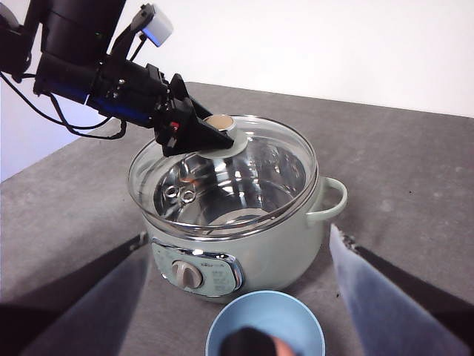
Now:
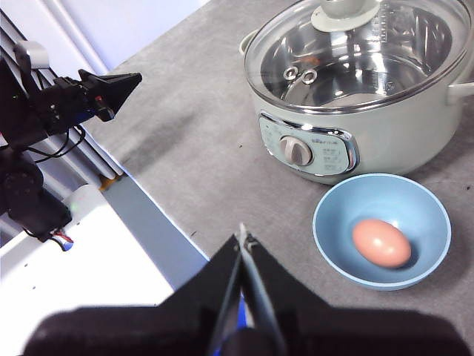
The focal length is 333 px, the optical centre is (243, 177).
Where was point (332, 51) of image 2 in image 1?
[217, 176]
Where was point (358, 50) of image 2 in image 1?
[239, 176]
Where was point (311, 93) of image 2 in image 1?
[202, 213]
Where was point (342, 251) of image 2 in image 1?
out of view
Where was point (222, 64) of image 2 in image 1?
[118, 183]
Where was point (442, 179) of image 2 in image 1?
[317, 289]
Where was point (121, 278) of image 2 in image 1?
out of view
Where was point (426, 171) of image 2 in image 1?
[303, 282]
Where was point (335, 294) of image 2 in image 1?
out of view
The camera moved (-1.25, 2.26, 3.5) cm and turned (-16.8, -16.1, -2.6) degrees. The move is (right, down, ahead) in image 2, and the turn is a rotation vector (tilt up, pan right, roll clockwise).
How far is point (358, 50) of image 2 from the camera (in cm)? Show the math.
Same point in image 1: (239, 176)
Lens distortion: small
Corrected for the turn = (239, 176) rotated by (16.8, 16.1, 2.6) degrees = (340, 75)
Parallax in y = 75 - 50 = 25 px
Pixels from centre = 75 - 177 = -102 px
Depth = (focal length · move down - pixels from centre · move ahead) / parallax = (333 · 2.26 - (-102) · 3.5) / 25 = (752.58 - (-357)) / 25 = 1109.58 / 25 = 44.4 cm
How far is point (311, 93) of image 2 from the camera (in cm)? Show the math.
Same point in image 1: (202, 213)
Lens distortion: small
Corrected for the turn = (202, 213) rotated by (16.8, 16.1, 2.6) degrees = (298, 114)
Parallax in y = 114 - 93 = 21 px
Pixels from centre = 114 - 177 = -63 px
Depth = (focal length · move down - pixels from centre · move ahead) / parallax = (333 · 2.26 - (-63) · 3.5) / 21 = (752.58 - (-220.5)) / 21 = 973.08 / 21 = 46.3 cm
